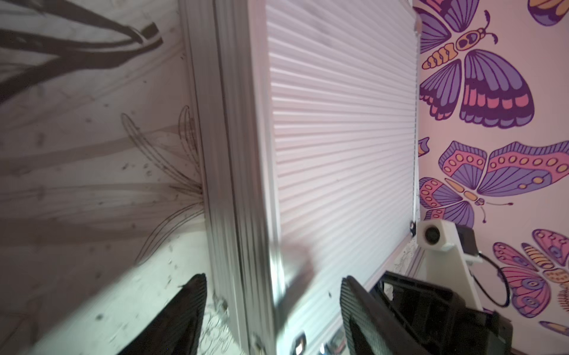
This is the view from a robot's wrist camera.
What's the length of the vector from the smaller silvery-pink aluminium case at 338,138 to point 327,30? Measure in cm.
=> 5.3 centimetres
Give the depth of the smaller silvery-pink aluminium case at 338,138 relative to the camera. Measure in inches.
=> 4.5 inches
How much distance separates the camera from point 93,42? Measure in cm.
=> 8.7 centimetres
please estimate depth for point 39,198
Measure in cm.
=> 8.0 centimetres
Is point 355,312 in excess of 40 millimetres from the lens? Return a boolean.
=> True
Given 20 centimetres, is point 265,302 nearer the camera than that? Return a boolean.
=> True
